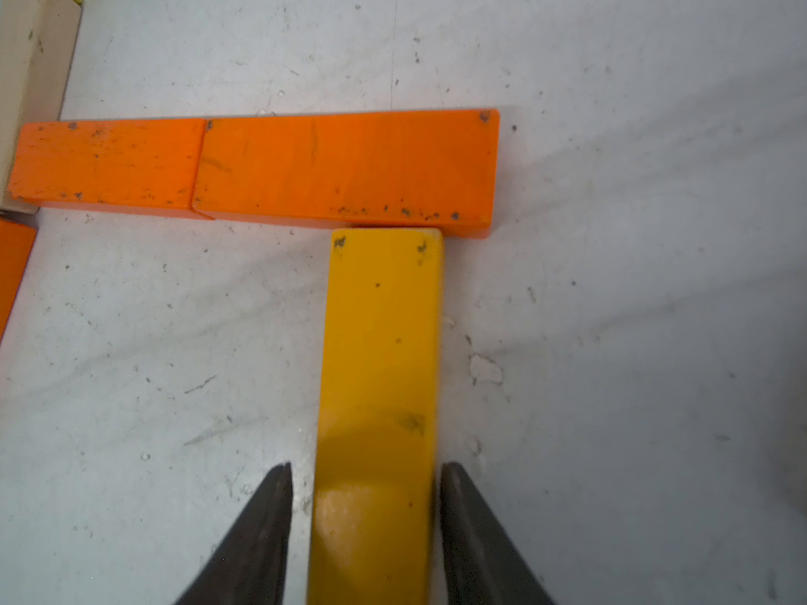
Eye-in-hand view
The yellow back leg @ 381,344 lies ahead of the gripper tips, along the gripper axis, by 0.7 cm.
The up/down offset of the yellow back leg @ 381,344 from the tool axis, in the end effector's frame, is 3.6 cm up.
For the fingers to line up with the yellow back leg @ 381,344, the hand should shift 0.3 cm to the right.
